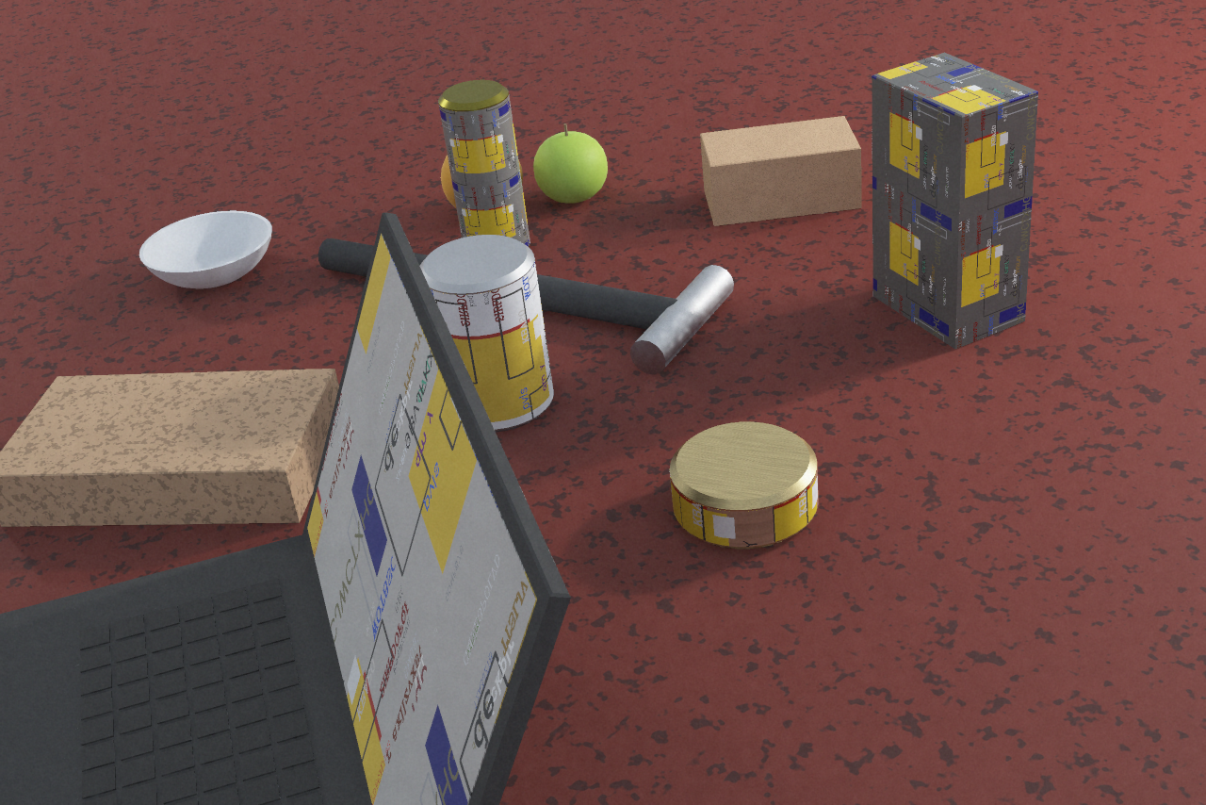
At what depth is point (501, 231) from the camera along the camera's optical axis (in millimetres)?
1163

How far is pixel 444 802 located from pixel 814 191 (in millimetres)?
703

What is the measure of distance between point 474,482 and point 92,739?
0.946ft

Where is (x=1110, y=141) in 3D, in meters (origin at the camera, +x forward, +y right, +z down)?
(1.252, 0.420, -0.216)

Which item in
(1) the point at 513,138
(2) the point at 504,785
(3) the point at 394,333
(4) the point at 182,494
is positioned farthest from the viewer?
(1) the point at 513,138

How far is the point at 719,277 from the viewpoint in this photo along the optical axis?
107.7cm

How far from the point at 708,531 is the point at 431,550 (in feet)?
0.777

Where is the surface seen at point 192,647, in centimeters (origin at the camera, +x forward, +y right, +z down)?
(81.7, -22.2, 13.2)

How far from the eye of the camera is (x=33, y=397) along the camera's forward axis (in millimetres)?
1083

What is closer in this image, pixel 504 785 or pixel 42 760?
pixel 504 785

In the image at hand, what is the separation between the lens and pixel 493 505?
0.593 meters

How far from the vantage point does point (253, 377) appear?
99.5 centimetres

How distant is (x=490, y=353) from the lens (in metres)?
0.947

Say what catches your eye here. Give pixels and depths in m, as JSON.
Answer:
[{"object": "can", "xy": [495, 323], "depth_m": 0.937}, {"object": "box", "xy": [169, 449], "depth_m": 0.933}]

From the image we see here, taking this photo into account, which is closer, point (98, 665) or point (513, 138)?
point (98, 665)

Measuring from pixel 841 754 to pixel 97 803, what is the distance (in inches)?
14.10

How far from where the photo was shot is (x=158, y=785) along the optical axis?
2.410 ft

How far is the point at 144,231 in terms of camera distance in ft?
4.264
